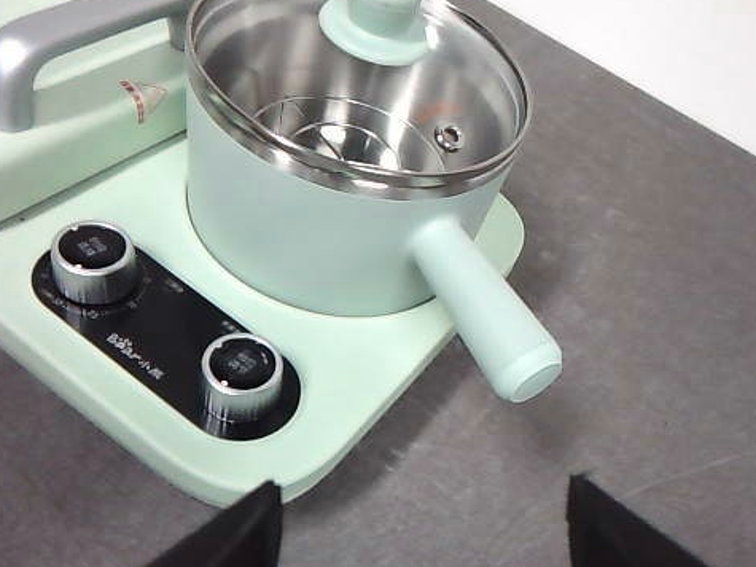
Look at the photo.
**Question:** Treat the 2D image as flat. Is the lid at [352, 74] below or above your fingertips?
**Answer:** above

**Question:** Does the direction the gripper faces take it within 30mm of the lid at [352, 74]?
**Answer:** no

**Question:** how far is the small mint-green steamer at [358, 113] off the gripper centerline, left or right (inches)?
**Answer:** 1.3 left

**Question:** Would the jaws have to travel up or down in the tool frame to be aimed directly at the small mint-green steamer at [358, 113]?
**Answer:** up

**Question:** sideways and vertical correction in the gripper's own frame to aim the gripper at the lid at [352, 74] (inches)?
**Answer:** 1.4 left, 2.4 up

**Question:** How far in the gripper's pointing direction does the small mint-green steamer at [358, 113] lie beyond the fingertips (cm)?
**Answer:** 28.2

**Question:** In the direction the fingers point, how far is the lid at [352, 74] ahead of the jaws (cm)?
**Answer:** 27.2

